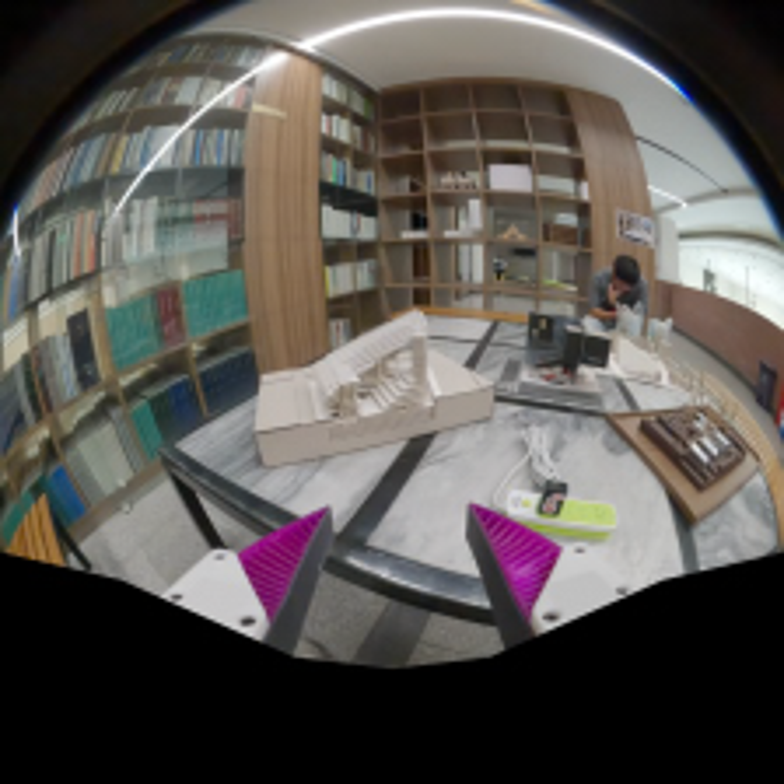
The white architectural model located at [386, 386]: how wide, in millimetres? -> Roughly 230 mm
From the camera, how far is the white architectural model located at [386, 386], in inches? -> Roughly 26.9 in
